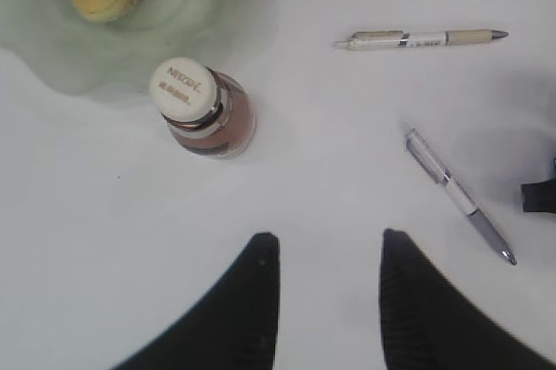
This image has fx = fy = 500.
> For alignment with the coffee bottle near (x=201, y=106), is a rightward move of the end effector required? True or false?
false
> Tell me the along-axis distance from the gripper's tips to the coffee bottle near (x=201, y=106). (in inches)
6 inches
